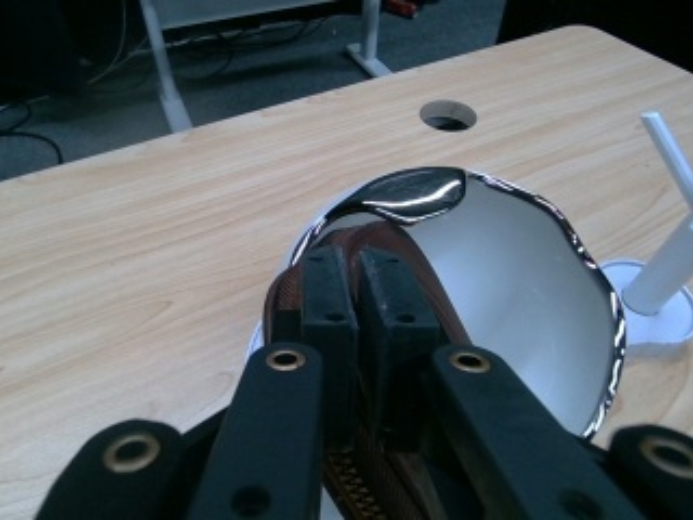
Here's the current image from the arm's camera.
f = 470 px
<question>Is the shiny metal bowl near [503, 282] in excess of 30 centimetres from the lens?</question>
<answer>No.</answer>
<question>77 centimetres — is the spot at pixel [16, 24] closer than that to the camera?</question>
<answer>No.</answer>
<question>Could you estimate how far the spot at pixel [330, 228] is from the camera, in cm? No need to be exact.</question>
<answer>Roughly 17 centimetres.</answer>
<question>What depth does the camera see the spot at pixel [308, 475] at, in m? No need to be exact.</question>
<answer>Roughly 0.05 metres.</answer>
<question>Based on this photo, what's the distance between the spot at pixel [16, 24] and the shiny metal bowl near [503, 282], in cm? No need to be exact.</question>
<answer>Roughly 156 centimetres.</answer>
